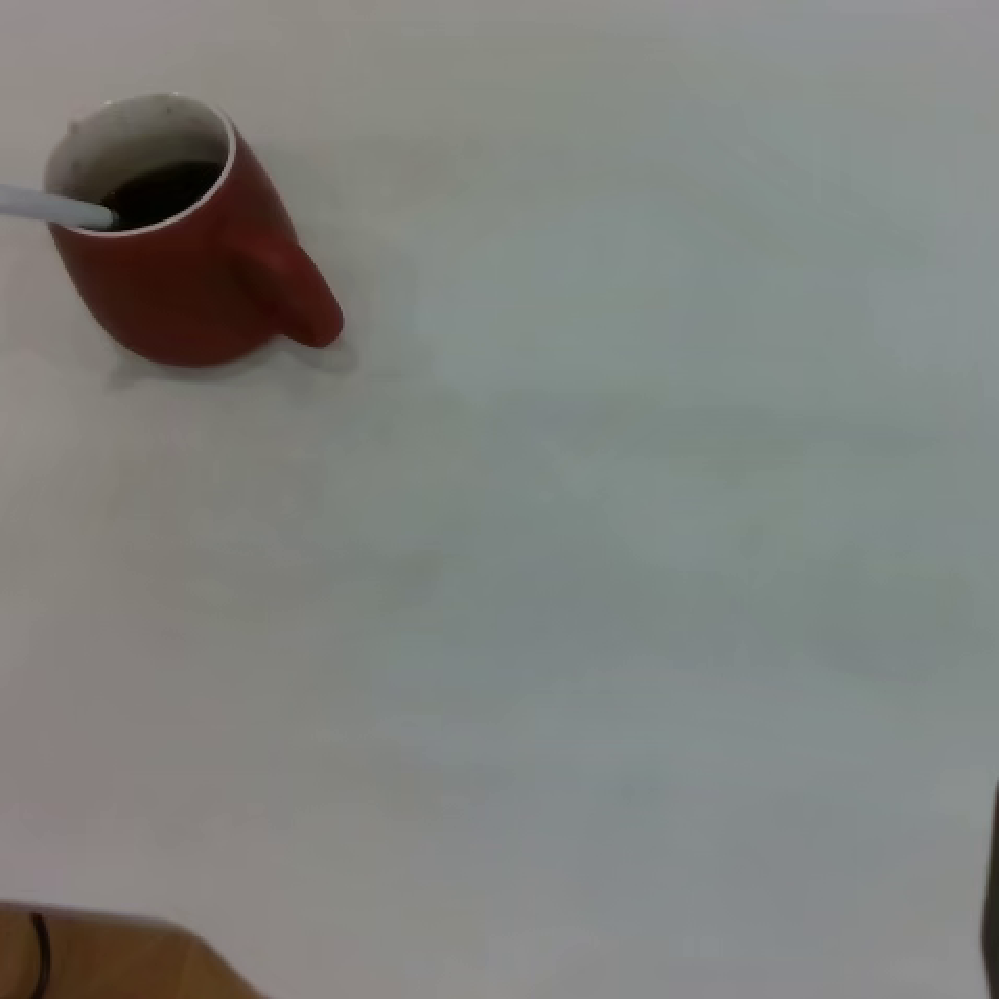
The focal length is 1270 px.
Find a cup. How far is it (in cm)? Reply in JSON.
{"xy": [178, 262], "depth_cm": 51.6}
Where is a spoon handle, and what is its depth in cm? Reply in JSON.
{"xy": [53, 205], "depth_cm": 49.3}
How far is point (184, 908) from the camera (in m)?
0.464
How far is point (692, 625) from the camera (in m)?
0.514
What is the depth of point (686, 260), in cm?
60.6
